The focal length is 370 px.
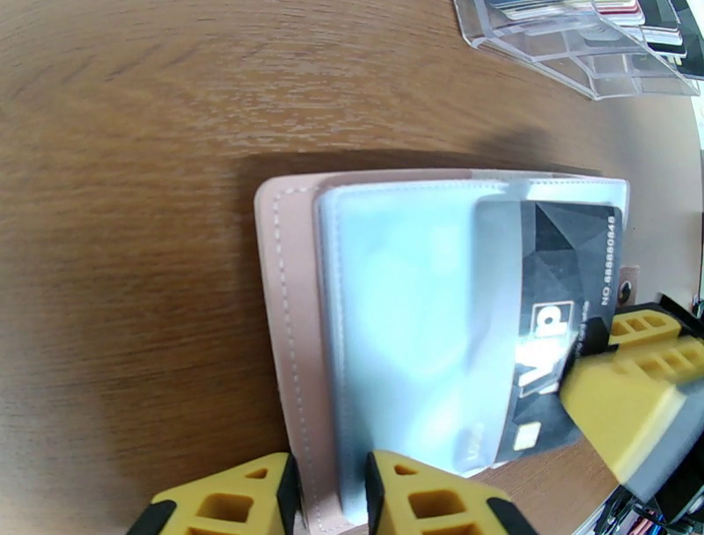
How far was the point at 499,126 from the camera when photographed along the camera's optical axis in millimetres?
103

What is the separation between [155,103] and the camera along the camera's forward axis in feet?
0.217

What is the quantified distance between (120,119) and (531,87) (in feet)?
0.429

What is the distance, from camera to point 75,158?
6.1 centimetres

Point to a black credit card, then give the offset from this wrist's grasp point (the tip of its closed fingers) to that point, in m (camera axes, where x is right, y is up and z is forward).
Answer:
(554, 290), offset (0.058, 0.044, 0.000)

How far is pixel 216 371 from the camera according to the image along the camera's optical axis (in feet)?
0.259

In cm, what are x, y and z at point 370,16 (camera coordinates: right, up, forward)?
(0.9, 7.1, 8.2)

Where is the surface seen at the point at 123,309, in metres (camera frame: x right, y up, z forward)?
(-0.046, -0.007, 0.069)

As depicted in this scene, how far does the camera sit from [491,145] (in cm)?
10.2

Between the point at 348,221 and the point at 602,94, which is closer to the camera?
the point at 348,221

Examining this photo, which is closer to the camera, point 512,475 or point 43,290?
point 43,290

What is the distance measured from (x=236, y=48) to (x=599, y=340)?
13.4 centimetres

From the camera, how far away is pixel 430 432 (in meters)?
0.092

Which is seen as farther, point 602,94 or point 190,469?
point 602,94

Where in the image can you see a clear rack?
(563,53)

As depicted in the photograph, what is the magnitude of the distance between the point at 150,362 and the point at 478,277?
7.9 centimetres

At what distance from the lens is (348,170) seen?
85 millimetres

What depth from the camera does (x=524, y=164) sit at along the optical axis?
4.28 inches

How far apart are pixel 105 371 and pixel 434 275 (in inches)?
3.09
